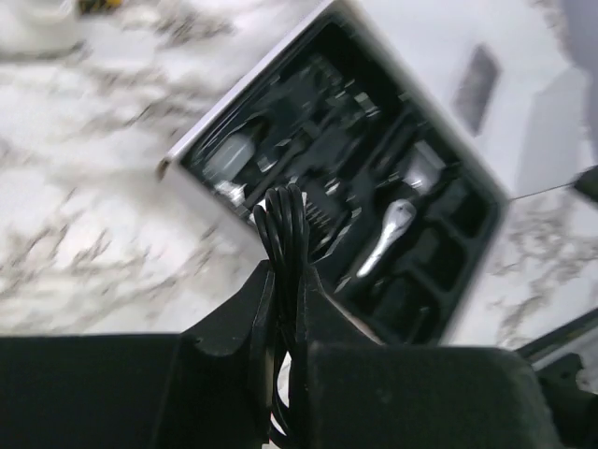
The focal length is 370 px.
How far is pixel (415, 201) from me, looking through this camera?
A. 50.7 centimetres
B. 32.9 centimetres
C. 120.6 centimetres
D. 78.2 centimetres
B. 32.9 centimetres
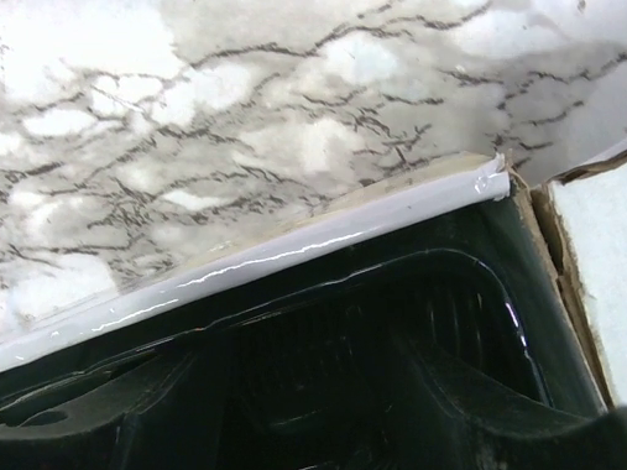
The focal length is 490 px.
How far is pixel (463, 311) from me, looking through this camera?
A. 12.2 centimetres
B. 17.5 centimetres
A. 12.2 centimetres
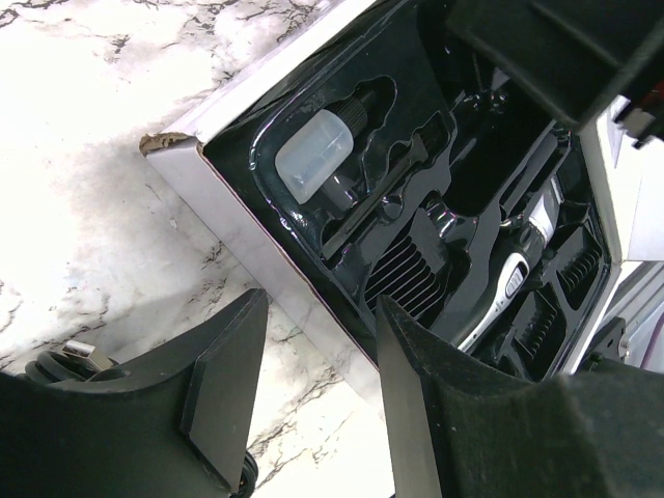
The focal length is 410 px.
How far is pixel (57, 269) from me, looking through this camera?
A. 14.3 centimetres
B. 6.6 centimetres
A. 14.3 centimetres
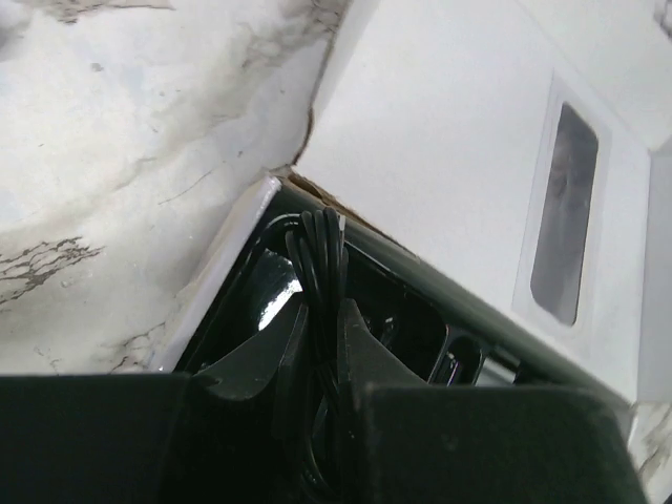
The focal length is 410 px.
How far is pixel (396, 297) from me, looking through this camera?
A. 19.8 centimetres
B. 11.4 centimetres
A. 19.8 centimetres
